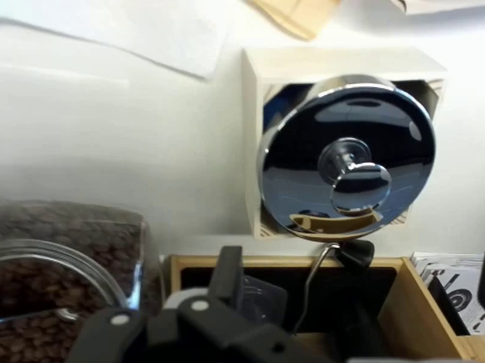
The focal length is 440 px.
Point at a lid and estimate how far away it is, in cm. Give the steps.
Location: (347, 151)
Endpoints: (281, 224), (412, 97)
Span in the image = √((412 − 281)² + (224 − 97)²) = 182 px
Real span ≈ 12.5 cm
Depth = focal length × real span / span in the image = 440 × 12.5 / 182 = 30.2 cm
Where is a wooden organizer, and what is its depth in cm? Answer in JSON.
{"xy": [422, 338], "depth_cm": 44.6}
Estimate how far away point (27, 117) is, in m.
0.318
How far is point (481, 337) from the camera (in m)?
0.416
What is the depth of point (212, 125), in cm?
34.9
